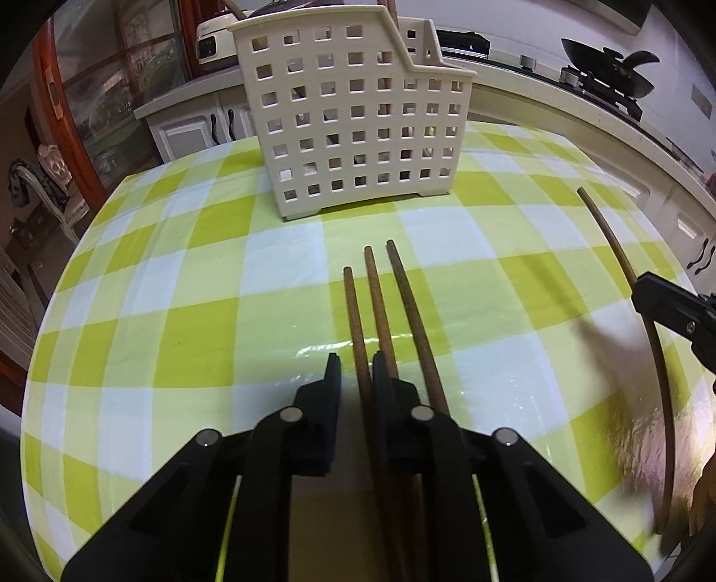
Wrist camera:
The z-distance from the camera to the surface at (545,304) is 15cm.
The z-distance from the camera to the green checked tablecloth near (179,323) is 15cm.
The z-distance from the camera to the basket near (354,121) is 15cm.
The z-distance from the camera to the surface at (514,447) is 6cm.
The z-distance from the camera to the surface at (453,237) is 18cm.
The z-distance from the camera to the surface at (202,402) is 12cm.
